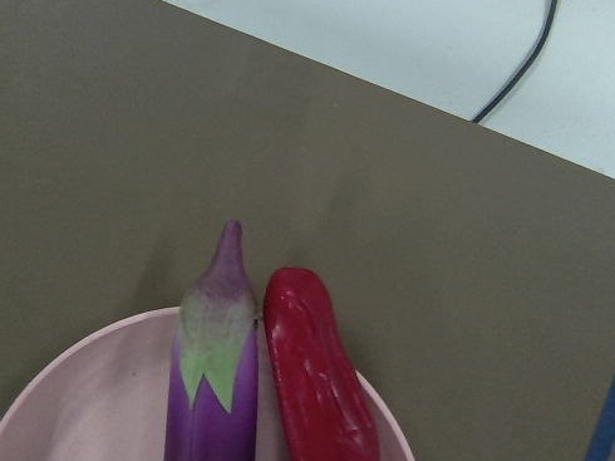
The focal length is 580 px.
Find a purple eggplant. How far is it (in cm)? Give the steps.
Position in the image: (211, 426)
Edge pixels: (173, 358), (257, 362)
Apparent size = √((257 - 173)² + (362 - 358)²) = 84 px
True size ≈ 3.3 cm
Depth = focal length · true size / apparent size = 580 · 3.3 / 84 = 22.8 cm
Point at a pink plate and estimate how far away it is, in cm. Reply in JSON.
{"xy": [83, 432], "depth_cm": 27.6}
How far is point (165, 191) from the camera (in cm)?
29.8
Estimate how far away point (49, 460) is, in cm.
27.2
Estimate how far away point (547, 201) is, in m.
0.289
